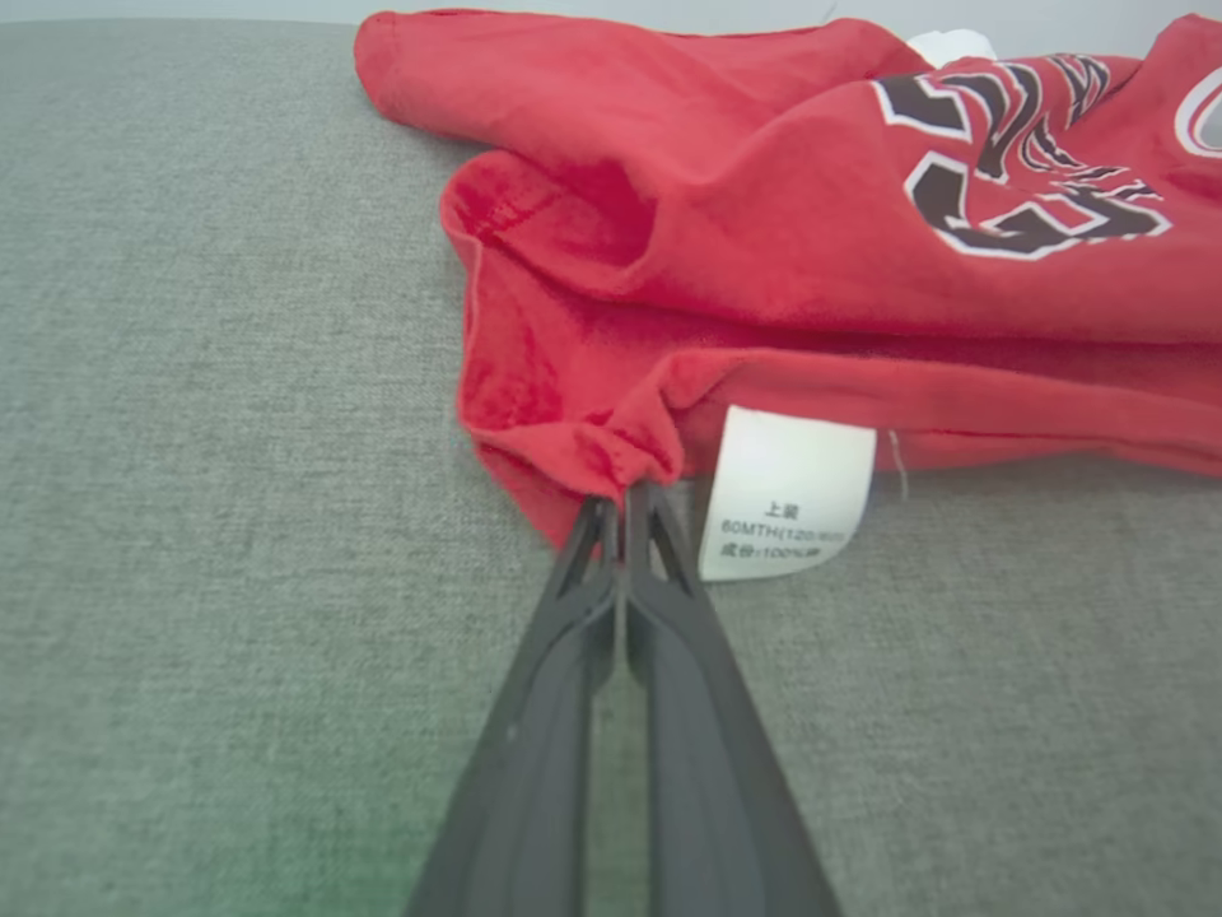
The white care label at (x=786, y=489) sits 11.2 centimeters from the camera.
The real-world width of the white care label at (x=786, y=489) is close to 2.9 centimeters.
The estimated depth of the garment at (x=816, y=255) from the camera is 12.9 centimeters.
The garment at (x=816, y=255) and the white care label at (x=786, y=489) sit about 5.4 centimeters from each other.
